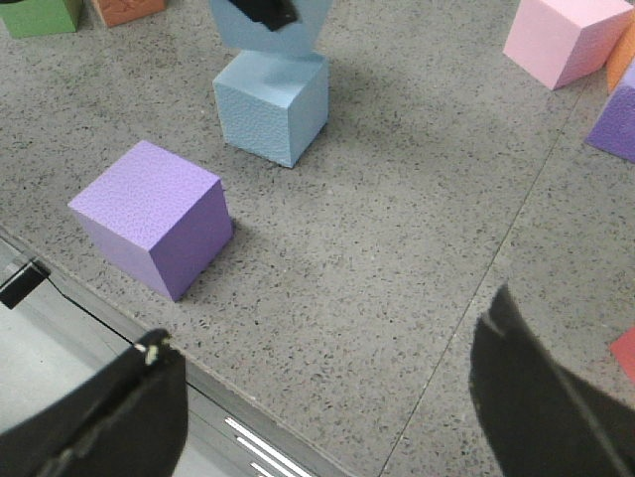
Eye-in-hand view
Which way should you move, and how far in each direction, so you point directly at the pebbly block at (272, 96)? Left by 33 millimetres and up by 38 millimetres.
Along the approach vector, what's the offset from the TCP to the pebbly block at (272, 96)? About 236 millimetres.
